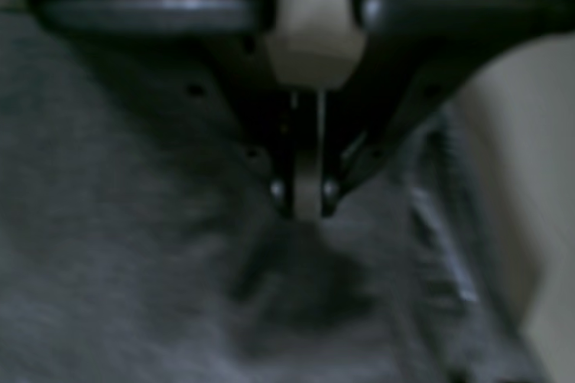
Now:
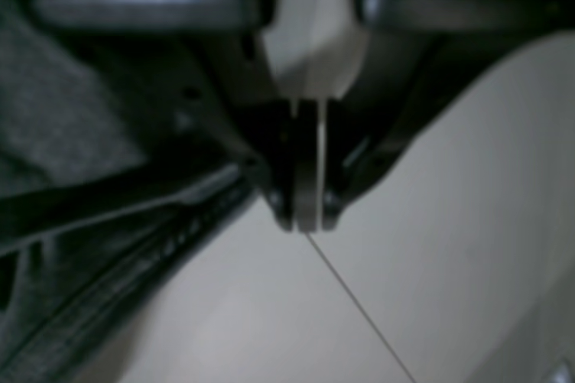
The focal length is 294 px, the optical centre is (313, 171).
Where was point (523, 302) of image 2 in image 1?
out of view
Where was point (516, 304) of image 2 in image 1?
out of view
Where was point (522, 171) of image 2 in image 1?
out of view
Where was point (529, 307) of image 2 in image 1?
out of view
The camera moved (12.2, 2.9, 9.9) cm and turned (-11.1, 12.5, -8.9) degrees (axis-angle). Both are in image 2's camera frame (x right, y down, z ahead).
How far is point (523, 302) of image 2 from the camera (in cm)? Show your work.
Same point in image 1: out of view, so can't triangulate
Estimated depth ≈ 23.5 cm
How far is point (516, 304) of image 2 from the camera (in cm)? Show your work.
Same point in image 1: out of view, so can't triangulate
Estimated depth ≈ 23.2 cm
